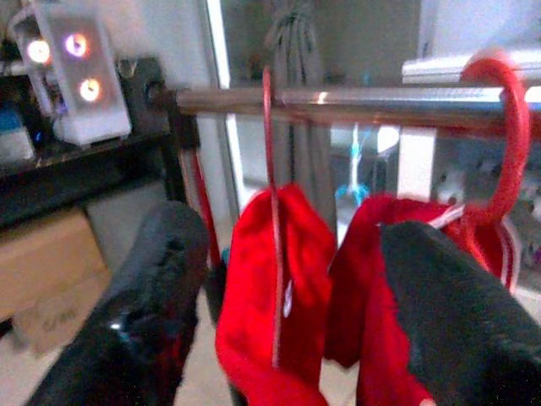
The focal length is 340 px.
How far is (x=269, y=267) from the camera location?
0.295 meters

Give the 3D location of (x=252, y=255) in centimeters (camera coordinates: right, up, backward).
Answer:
(-1.5, -4.9, -30.1)

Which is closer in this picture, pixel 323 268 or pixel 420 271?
pixel 420 271

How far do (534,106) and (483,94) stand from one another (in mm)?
16

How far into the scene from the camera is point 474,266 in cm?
7.1

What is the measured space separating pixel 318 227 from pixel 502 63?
0.711ft

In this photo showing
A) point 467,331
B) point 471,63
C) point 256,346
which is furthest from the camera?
point 256,346

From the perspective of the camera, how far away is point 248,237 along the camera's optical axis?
1.020ft

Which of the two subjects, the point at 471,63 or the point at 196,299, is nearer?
the point at 196,299

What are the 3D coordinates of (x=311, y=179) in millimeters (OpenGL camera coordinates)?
(135, 64, -1107)

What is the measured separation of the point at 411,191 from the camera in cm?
66.9

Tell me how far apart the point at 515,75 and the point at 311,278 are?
22.4 cm

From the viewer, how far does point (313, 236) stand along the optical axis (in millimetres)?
315

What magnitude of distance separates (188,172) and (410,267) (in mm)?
260

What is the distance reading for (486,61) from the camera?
127mm

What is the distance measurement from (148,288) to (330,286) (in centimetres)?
26.7

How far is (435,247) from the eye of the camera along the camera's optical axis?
79mm

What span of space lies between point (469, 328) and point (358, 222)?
9.96 inches

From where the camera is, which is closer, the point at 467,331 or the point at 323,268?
the point at 467,331

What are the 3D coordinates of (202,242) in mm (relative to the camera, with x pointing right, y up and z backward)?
(-18, -11, -91)

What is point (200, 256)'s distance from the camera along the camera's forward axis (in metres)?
0.088

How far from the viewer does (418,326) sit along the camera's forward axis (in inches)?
3.13

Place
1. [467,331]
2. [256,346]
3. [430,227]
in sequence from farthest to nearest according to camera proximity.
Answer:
[256,346]
[430,227]
[467,331]
